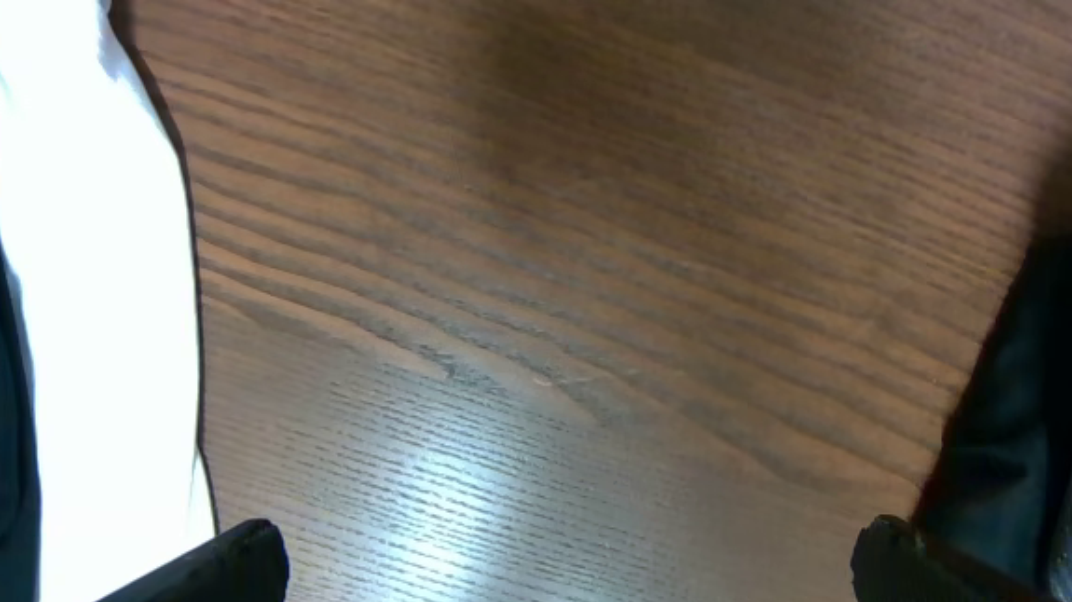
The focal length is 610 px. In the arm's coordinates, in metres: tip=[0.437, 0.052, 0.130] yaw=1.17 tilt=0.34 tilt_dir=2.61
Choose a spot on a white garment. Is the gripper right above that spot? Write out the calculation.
White garment: at (86, 176)
Going straight down, the gripper lands at: (553, 379)
Error right in the picture ≈ -0.163 m
Error up in the picture ≈ 0.073 m
Picture right, in the arm's axes = (cos(yaw), sin(yaw)) = (cos(1.17), sin(1.17)) = (0.390, 0.921)
Picture up, in the arm's axes = (-sin(yaw), cos(yaw)) = (-0.921, 0.390)
Move = error right × picture right + error up × picture up = -0.163 × (0.390, 0.921) + 0.073 × (-0.921, 0.390) = (-0.131, -0.122) m
Target = tip + move = (0.437, 0.052) + (-0.131, -0.122) = (0.306, -0.070) m
Distance to move = √((-0.131)² + (-0.122)²) = 0.179 m
Lined up (within 0.02 m)? 0.179 ≥ 0.02, so no
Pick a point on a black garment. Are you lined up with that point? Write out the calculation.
Black garment: at (2, 427)
Going straight down, the gripper lands at: (553, 379)
Error right in the picture ≈ -0.198 m
Error up in the picture ≈ -0.017 m
Picture right, in the arm's axes = (cos(yaw), sin(yaw)) = (cos(1.17), sin(1.17)) = (0.390, 0.921)
Picture up, in the arm's axes = (-sin(yaw), cos(yaw)) = (-0.921, 0.390)
Move = error right × picture right + error up × picture up = -0.198 × (0.390, 0.921) + (-0.017) × (-0.921, 0.390) = (-0.062, -0.189) m
Target = tip + move = (0.437, 0.052) + (-0.062, -0.189) = (0.375, -0.137) m
Distance to move = √((-0.062)² + (-0.189)²) = 0.199 m
Lined up (within 0.02 m)? 0.199 ≥ 0.02, so no
